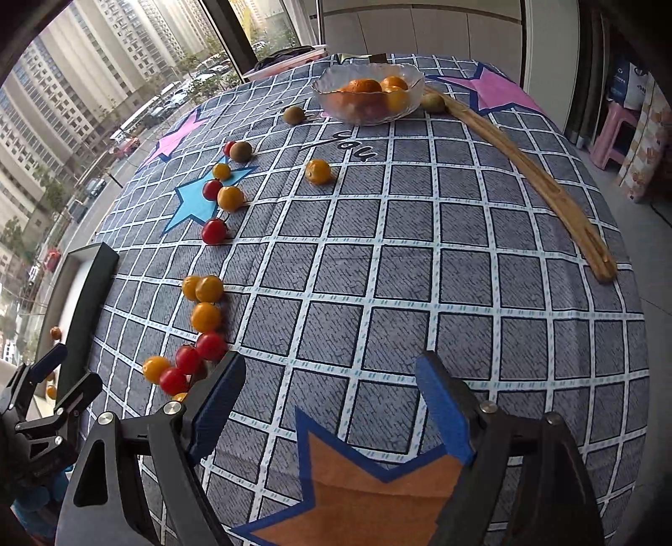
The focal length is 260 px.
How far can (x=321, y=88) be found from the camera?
237 mm

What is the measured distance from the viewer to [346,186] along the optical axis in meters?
0.200

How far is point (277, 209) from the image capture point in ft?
0.676

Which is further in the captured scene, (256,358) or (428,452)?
(256,358)

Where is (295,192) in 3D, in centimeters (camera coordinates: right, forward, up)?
(-2.9, 21.0, 8.1)

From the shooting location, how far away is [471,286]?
0.455 feet

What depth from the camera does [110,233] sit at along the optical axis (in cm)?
31.9

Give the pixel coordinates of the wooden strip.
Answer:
[534,177]

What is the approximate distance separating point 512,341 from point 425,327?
0.054 meters

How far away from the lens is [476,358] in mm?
121

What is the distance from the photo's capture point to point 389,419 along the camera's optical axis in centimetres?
12.0

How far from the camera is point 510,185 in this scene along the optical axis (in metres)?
0.160

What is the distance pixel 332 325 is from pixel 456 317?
0.073 metres

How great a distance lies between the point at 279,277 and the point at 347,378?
0.083 meters

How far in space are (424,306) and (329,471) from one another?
0.353 feet

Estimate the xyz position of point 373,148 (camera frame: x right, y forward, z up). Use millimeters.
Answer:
(41, 215, 129)

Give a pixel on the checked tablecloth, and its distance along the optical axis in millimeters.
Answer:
[420, 269], 152 millimeters

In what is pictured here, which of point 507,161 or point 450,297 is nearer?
point 450,297
